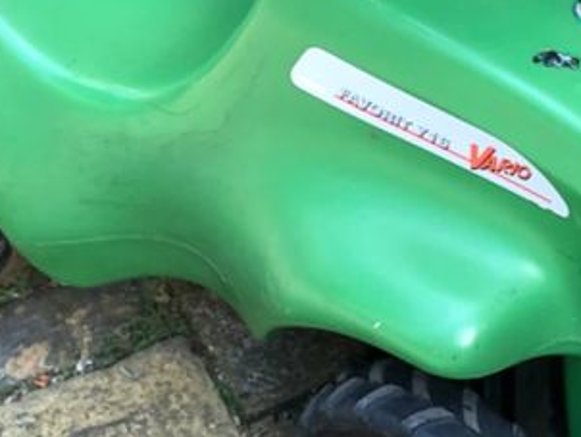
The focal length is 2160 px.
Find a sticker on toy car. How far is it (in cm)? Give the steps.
Location: (422, 126)
Opposite edges: (297, 60), (568, 206)
Apparent span = √((568 − 297)² + (206 − 60)²) = 308 px
True span ≈ 12.5 cm
Distance = focal length × true span ÷ apparent span = 2160 × 12.5 ÷ 308 = 87.7 cm
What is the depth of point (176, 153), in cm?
96.7
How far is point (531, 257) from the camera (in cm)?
86.8
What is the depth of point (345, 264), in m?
0.89
